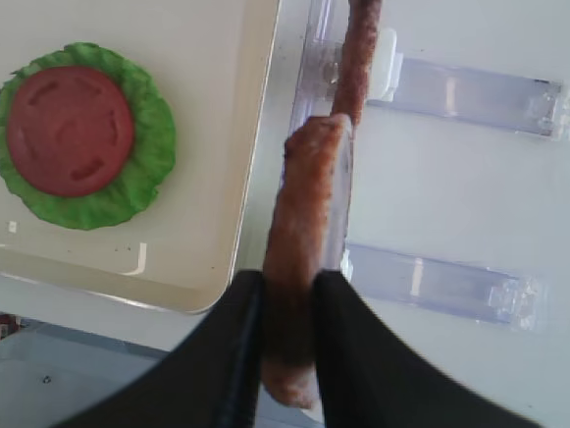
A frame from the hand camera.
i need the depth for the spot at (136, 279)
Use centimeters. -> 34.1 centimeters.
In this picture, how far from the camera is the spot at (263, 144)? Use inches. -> 12.8 inches.
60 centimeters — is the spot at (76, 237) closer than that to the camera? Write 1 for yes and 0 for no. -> 1
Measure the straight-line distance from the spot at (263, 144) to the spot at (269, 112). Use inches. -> 0.9 inches.
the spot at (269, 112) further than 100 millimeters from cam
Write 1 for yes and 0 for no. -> 1
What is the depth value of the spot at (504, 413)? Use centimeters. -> 6.2 centimeters.
